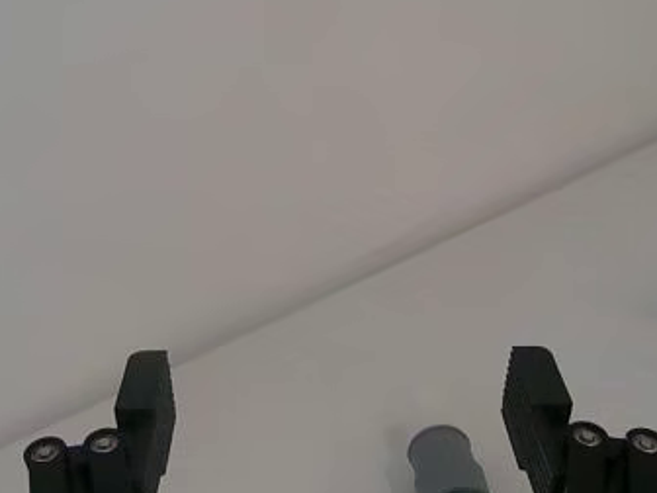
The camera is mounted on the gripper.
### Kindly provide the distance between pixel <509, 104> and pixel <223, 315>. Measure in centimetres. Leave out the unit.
21.9

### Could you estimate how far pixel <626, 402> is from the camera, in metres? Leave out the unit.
0.334

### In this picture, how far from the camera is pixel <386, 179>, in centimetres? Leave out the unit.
45.2

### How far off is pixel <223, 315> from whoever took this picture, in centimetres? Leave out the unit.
42.5

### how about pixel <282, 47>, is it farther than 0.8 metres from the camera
nope

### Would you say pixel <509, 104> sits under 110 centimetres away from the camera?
yep

